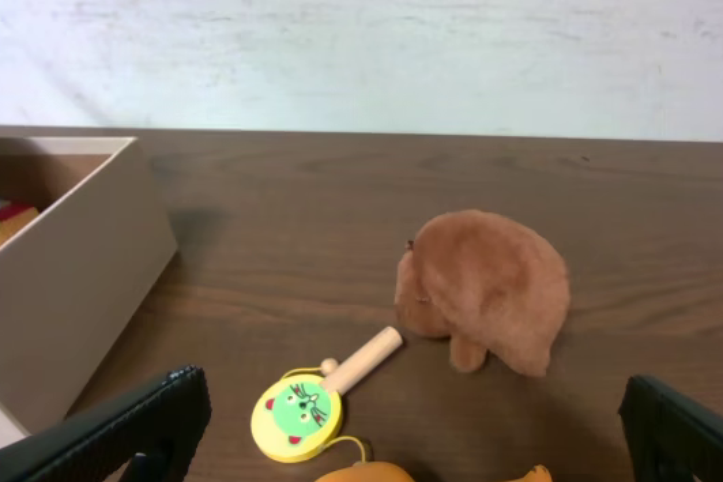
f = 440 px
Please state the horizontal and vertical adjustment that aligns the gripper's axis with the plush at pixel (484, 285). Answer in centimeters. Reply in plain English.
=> You'd move 3.9 centimetres right and 5.2 centimetres down.
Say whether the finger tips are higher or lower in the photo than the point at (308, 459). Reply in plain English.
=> In the photo, the finger tips appear higher than the point at (308, 459).
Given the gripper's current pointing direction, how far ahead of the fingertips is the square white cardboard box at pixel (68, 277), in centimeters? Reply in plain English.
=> Close to 14.6 centimetres.
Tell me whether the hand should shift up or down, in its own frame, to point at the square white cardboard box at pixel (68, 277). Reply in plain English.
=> Move down.
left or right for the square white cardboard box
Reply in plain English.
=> The answer is left.
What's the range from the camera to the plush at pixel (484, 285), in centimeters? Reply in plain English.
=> Around 24.5 centimetres.
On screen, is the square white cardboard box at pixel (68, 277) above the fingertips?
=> Yes.
